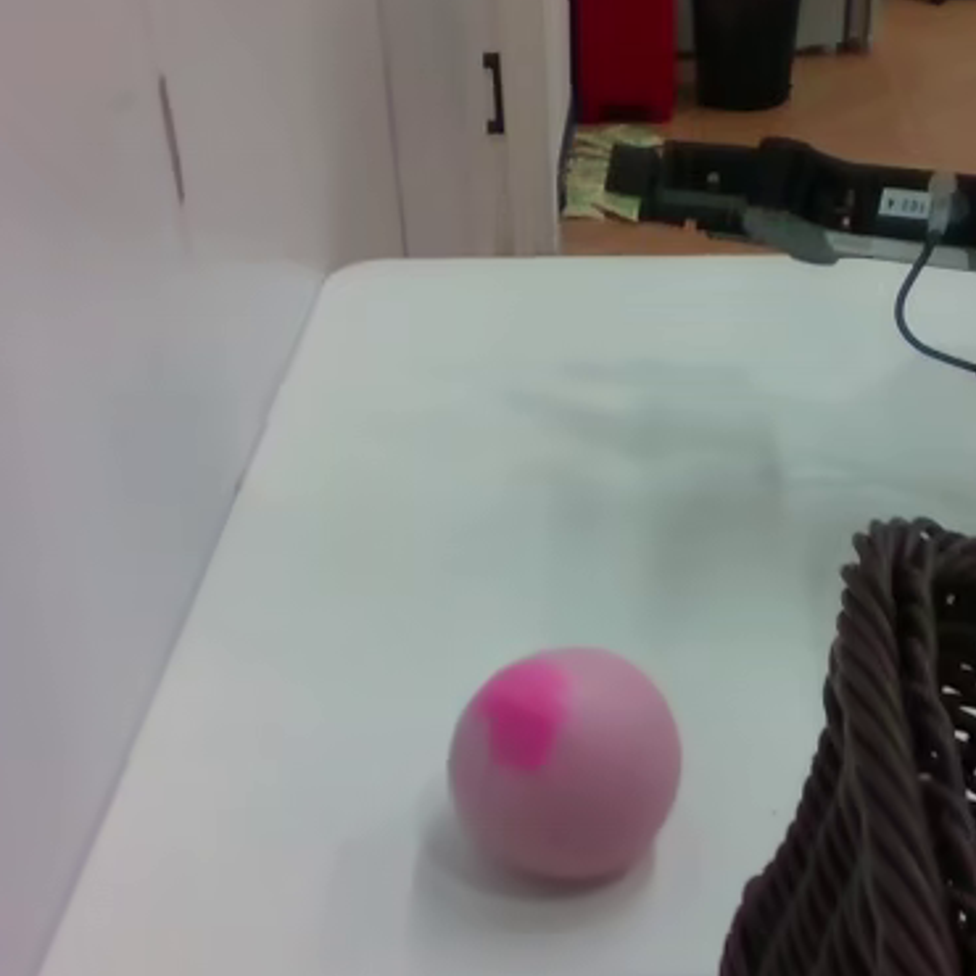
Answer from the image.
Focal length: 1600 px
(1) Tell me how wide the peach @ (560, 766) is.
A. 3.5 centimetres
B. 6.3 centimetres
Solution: B. 6.3 centimetres
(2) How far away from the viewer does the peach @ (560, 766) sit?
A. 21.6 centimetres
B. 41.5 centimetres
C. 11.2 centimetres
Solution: B. 41.5 centimetres
